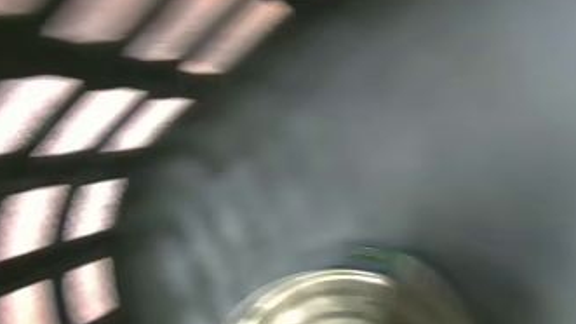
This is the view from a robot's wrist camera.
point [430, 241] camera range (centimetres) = 17
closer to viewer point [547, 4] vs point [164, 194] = point [547, 4]
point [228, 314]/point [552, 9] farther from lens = point [228, 314]
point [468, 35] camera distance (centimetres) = 16
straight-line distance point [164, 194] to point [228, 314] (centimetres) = 4
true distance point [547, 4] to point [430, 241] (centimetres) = 8
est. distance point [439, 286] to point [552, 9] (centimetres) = 9
